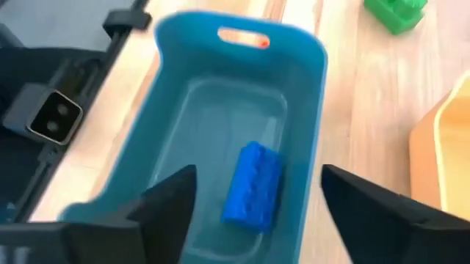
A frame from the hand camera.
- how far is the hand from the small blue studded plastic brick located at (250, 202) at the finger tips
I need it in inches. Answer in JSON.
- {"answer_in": 3.5}
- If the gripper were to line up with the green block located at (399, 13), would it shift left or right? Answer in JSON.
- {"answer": "right"}
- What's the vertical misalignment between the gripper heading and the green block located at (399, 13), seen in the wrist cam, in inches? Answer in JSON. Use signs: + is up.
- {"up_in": 3.5}
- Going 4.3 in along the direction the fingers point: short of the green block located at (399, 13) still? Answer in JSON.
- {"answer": true}
